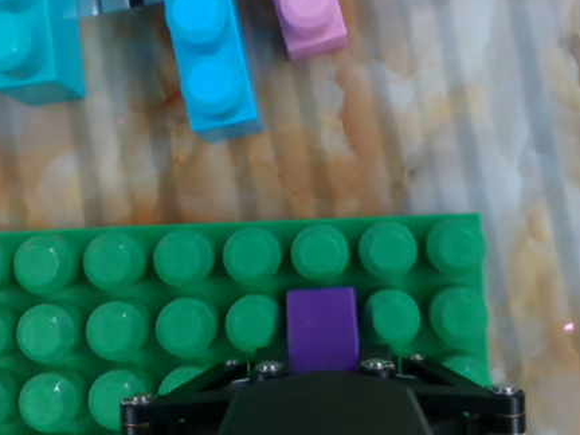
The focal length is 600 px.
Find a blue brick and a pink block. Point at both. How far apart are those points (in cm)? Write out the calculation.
Blue brick: pixel (203, 20), depth ≈ 26.8 cm
Pink block: pixel (304, 16), depth ≈ 28.7 cm
Gap across the image ≈ 4.4 cm
Depth gap = 28.7 - 26.8 = 1.9 cm
Total distance = √(gap across the image² + depth gap²) = √(4.4² + 1.9²) = 4.8 cm
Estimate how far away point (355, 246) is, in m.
0.229
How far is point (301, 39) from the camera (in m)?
0.304
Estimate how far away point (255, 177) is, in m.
0.322
